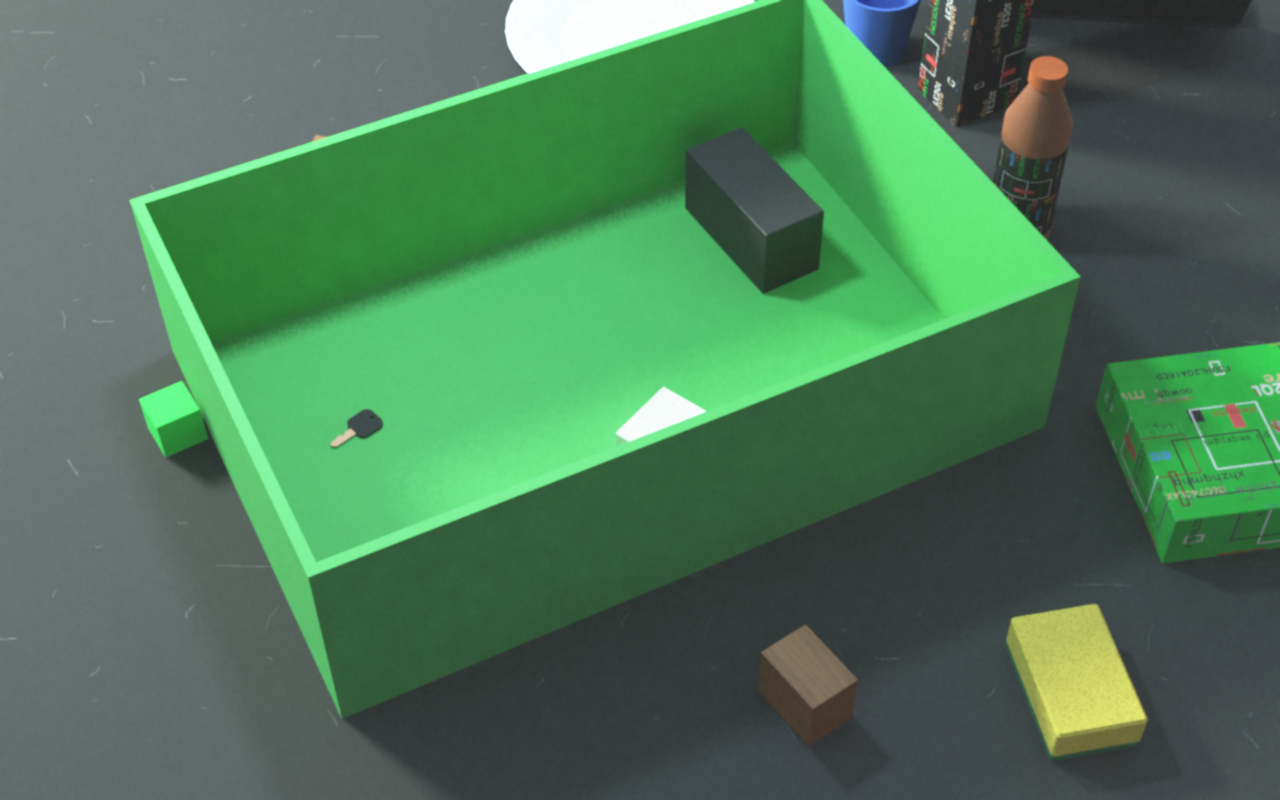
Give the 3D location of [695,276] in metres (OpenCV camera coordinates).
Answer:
(0.048, -0.107, 1.612)

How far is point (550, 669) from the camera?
1351 millimetres

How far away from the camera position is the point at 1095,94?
1.774 m

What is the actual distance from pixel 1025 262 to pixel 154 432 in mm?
693

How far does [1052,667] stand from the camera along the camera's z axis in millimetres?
1309

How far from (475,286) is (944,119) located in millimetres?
481

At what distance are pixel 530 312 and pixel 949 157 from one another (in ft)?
1.228

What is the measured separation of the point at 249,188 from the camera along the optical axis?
4.823 feet

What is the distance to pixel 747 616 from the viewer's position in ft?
4.529

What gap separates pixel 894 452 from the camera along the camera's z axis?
1.421 meters

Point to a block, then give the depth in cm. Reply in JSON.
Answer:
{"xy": [173, 419], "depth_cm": 146.4}

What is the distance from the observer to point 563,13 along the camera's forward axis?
1.854 meters

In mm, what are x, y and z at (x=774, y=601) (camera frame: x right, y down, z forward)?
(100, 150, 1389)

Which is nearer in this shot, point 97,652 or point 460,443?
point 97,652

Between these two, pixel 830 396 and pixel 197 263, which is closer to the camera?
pixel 830 396

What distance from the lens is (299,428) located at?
1501mm

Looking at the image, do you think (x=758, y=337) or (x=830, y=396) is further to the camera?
(x=758, y=337)

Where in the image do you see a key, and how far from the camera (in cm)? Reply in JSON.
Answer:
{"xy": [360, 427], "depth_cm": 149.7}

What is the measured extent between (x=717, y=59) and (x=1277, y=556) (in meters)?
0.617
